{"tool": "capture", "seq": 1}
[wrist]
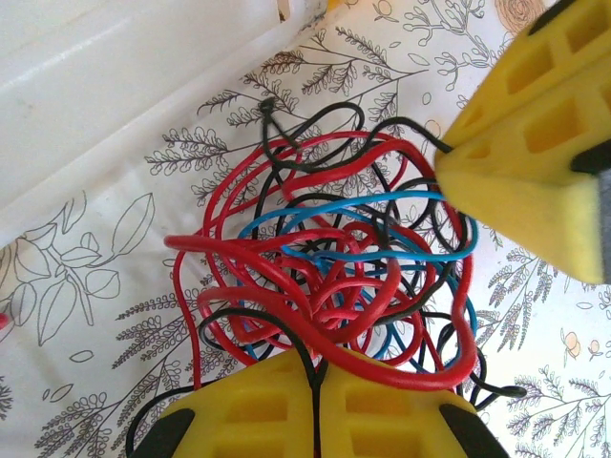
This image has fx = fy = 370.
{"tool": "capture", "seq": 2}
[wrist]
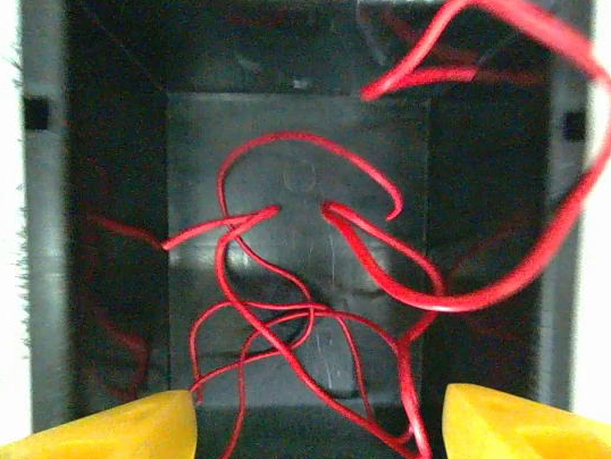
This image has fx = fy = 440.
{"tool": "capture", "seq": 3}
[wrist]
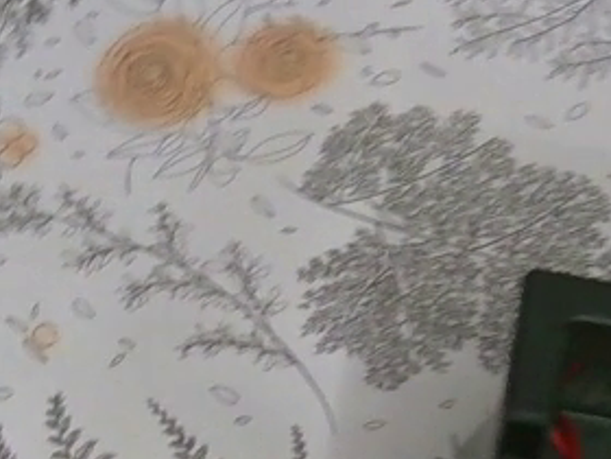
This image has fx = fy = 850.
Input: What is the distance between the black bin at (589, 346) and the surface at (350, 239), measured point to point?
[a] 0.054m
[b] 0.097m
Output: b
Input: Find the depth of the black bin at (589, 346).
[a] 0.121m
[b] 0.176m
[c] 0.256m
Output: b
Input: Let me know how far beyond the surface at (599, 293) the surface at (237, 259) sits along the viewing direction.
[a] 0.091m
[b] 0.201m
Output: a
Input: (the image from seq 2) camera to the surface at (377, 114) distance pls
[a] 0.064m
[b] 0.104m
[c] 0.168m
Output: c
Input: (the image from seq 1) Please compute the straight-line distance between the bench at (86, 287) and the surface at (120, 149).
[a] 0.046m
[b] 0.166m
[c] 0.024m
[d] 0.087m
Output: a
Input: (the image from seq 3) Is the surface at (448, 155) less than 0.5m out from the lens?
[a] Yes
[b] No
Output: a
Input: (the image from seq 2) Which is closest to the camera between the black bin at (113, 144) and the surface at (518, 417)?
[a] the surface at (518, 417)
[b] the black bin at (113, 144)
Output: a
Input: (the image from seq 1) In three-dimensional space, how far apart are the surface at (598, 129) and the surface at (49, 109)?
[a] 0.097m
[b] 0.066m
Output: a
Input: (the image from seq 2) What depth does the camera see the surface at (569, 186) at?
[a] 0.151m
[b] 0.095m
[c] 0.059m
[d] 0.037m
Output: b
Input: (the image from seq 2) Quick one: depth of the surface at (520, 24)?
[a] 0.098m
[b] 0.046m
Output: a
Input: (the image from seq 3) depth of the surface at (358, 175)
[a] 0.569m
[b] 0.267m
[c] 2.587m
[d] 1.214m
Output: b
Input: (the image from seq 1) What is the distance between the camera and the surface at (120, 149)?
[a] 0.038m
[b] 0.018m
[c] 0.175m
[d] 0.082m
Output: d
